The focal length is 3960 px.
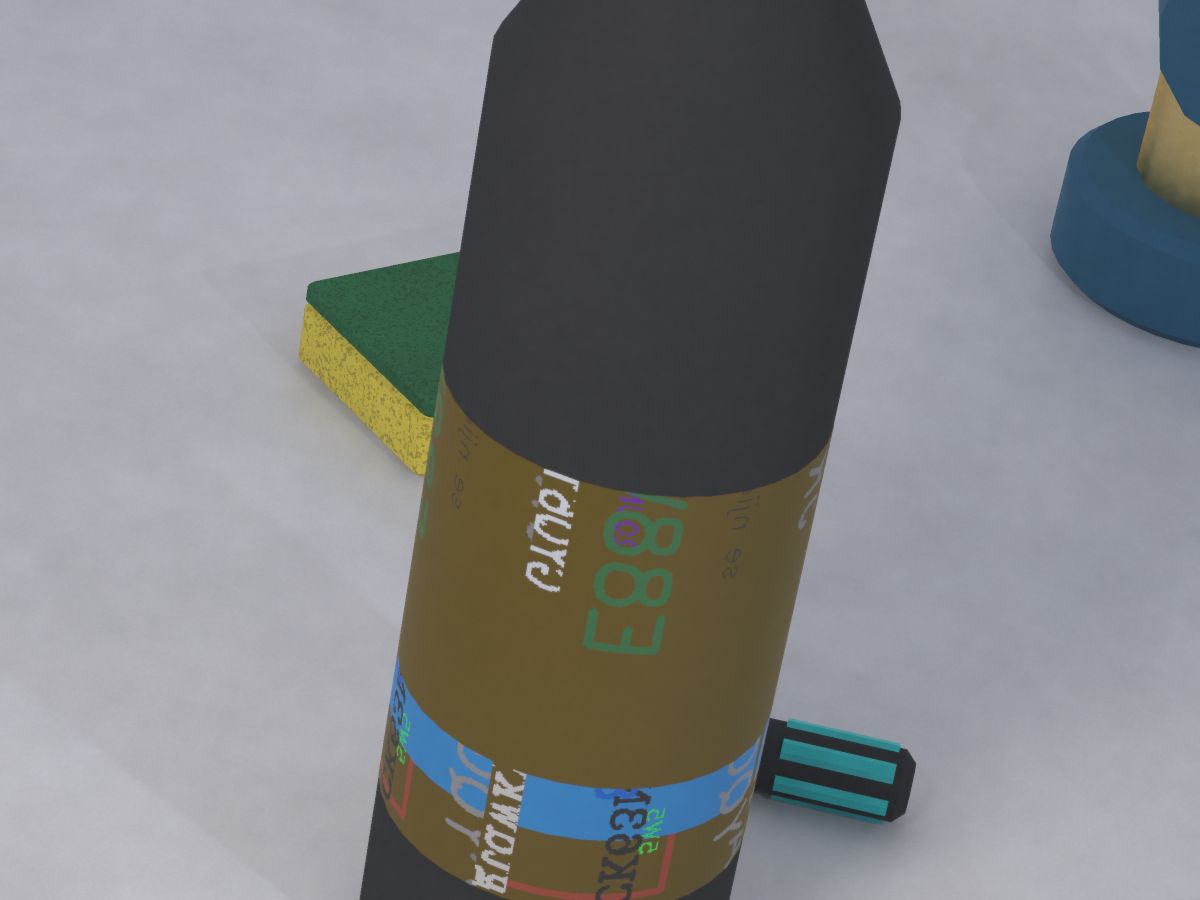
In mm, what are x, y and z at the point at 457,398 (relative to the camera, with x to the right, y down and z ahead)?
(-31, -11, 861)

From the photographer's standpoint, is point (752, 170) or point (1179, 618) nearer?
point (752, 170)

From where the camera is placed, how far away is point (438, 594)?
0.883 m

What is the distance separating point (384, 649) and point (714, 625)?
19.7 centimetres

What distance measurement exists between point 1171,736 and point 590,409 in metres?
0.295

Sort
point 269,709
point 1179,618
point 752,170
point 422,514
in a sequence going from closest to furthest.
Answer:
point 752,170, point 422,514, point 269,709, point 1179,618

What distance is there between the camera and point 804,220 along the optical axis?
0.814 metres

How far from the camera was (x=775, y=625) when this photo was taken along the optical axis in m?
0.887

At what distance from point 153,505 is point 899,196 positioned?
12.78 inches

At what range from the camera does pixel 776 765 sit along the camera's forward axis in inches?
39.61

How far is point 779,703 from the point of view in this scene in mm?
1054

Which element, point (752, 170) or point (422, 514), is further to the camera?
point (422, 514)

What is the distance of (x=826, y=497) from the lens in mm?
1142

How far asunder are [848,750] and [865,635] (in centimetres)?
8.4

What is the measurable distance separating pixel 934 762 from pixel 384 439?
19.1cm

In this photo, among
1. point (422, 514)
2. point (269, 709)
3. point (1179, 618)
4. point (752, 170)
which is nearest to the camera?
point (752, 170)

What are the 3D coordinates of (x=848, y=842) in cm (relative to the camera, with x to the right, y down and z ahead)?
(6.3, 10.0, 100.8)

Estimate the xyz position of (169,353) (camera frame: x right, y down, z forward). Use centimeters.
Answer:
(-12.5, -2.8, 115.3)

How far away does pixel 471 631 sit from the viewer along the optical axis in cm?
87.6

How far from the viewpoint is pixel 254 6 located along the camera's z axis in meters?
1.346

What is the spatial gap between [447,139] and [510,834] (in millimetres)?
437

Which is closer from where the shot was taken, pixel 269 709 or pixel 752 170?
pixel 752 170

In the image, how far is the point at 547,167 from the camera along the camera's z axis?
0.814m
